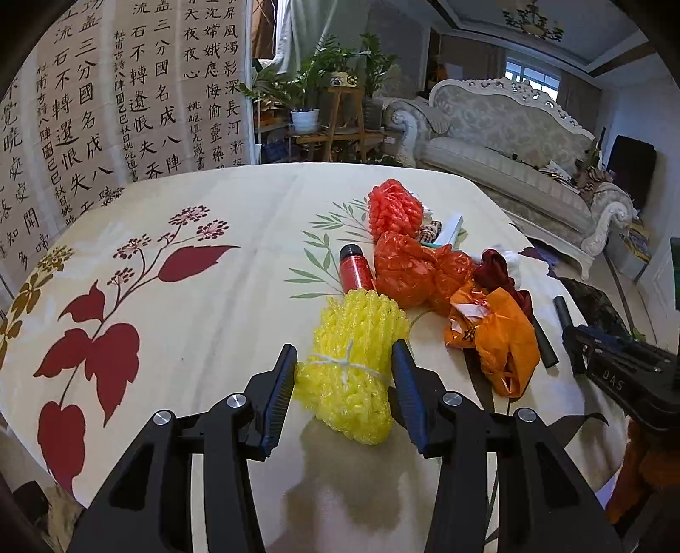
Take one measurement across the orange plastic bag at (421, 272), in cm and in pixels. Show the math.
True span ≈ 4.3 cm
Endpoints: (414, 306), (427, 248)
Span in the image = sqrt((427 - 414)^2 + (306 - 248)^2) = 59 px
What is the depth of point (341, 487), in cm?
10.3
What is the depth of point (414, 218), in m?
0.227
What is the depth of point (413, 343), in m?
0.172
